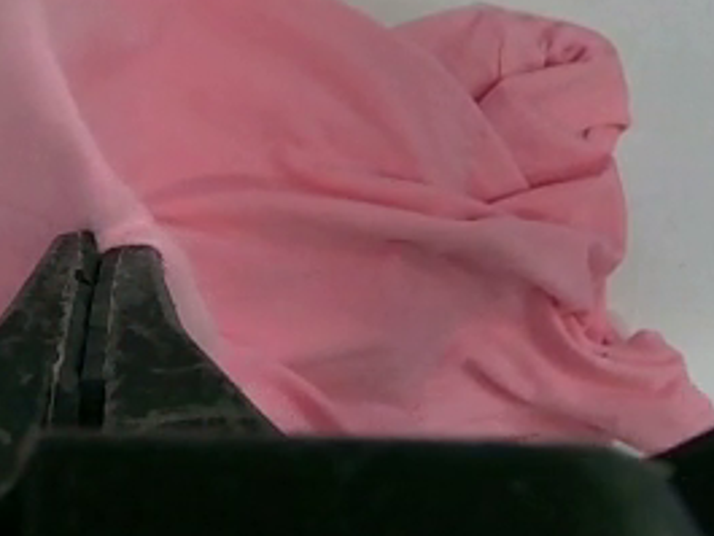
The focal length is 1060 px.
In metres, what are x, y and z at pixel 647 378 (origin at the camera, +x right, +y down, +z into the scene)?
(0.136, 0.051, 0.553)

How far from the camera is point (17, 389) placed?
8.9cm

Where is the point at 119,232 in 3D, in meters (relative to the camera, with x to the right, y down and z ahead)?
(-0.042, -0.006, 0.186)

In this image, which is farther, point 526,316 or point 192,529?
point 526,316

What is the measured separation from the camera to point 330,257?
0.45 m

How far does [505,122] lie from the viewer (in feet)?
1.69

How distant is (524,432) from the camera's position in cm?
54.6

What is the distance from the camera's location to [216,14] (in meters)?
0.41

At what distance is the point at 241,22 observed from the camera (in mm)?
411

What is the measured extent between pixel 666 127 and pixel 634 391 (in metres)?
0.15

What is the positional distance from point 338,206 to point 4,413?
35.9 centimetres

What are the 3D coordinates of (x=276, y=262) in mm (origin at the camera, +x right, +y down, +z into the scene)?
(-34, -3, 437)

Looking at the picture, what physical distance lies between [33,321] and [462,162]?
0.39 m

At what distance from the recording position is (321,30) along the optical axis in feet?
1.41

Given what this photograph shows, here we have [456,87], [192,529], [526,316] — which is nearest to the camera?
[192,529]

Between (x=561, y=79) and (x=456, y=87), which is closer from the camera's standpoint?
(x=456, y=87)

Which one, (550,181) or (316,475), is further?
(550,181)

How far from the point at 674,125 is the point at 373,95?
0.780ft

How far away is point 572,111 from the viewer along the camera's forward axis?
0.54 metres

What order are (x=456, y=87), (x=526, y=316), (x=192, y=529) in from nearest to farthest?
1. (x=192, y=529)
2. (x=456, y=87)
3. (x=526, y=316)

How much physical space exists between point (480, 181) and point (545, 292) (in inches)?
2.48

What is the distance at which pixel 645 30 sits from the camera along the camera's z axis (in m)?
0.60

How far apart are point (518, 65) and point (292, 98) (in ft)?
0.47
